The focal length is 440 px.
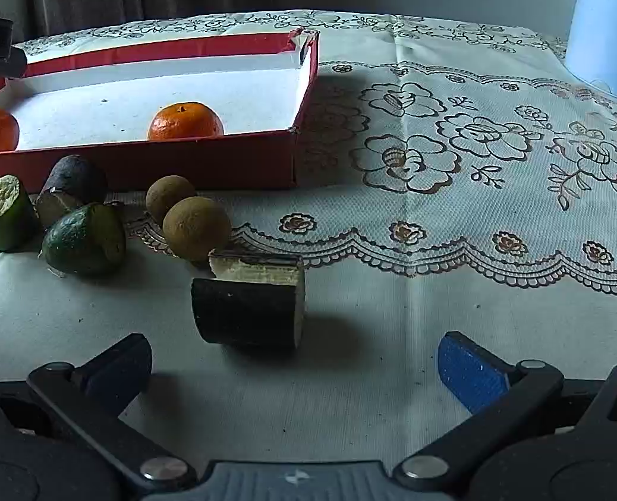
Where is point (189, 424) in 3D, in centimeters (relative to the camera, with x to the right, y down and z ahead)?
(-3.9, 5.8, 13.6)

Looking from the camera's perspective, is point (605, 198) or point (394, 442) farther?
point (605, 198)

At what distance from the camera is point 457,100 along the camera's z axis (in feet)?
1.079

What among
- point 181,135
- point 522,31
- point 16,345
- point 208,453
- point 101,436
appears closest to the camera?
point 101,436

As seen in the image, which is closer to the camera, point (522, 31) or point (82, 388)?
point (82, 388)

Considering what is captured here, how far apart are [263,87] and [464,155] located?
168 mm

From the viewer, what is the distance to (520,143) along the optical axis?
0.271m

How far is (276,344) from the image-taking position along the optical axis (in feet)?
0.492

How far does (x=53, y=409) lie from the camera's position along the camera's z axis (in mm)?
69

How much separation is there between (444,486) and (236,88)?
0.334m

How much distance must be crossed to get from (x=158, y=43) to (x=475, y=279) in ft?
1.089

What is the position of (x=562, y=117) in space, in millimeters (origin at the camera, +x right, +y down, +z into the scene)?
(212, -108, 315)

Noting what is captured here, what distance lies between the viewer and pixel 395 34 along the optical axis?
1.563ft

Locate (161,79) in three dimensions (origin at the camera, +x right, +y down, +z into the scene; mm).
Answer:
(-130, -152, 360)

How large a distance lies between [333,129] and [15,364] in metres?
0.230

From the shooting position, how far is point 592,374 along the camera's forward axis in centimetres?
14.4

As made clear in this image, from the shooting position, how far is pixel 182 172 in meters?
0.223

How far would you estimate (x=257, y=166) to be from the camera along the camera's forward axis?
0.735 feet

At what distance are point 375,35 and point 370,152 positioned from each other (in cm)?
27.6

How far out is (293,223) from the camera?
21.3 cm

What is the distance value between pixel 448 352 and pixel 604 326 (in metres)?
0.091

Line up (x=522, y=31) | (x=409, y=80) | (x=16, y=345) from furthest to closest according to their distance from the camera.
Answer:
(x=522, y=31) → (x=409, y=80) → (x=16, y=345)

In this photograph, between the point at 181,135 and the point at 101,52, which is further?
the point at 101,52
